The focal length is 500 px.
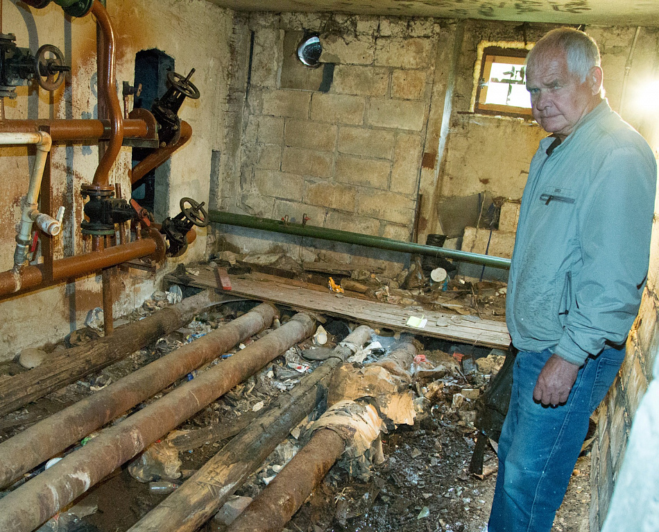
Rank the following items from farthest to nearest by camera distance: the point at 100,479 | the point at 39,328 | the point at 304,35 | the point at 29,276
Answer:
the point at 304,35, the point at 39,328, the point at 29,276, the point at 100,479

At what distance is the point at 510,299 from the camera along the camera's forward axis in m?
2.10

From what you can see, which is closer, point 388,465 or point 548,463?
point 548,463

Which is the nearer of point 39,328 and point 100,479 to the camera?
point 100,479

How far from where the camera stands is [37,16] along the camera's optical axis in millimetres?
3391

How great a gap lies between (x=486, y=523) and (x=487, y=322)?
8.06ft

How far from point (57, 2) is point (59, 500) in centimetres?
258

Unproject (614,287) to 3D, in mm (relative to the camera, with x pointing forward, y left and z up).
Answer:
(1648, -939, -72)

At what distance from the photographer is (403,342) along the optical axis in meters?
4.48

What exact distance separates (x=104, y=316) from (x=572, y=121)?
11.1 ft

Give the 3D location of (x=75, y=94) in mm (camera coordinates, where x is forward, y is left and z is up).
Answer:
(3801, 1929, 1303)

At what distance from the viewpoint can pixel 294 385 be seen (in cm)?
373

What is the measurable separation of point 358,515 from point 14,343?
110 inches

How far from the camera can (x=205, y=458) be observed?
310 centimetres

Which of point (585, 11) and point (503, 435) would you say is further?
point (585, 11)

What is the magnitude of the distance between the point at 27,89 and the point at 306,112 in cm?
301

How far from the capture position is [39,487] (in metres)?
2.13

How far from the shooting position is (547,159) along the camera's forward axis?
199 cm

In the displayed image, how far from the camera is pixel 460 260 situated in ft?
17.3

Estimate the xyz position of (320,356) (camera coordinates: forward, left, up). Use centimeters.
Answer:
(427, 7, -77)

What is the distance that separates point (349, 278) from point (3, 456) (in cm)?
375

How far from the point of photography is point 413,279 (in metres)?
5.44

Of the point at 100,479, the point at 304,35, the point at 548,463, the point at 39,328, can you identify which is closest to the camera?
the point at 548,463
